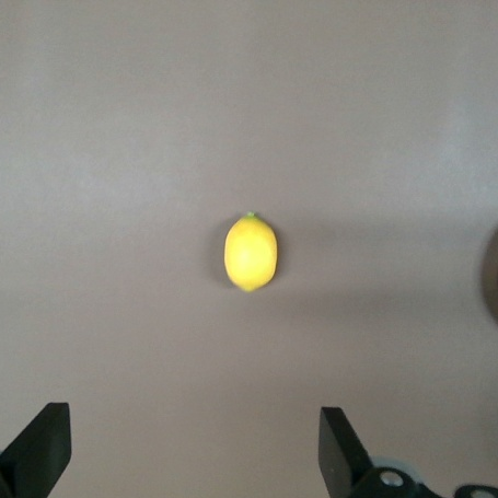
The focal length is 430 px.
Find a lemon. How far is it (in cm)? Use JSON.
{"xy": [252, 243], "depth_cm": 48.7}
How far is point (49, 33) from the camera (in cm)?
51.2
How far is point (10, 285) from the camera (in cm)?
55.5
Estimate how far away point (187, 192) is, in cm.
53.4
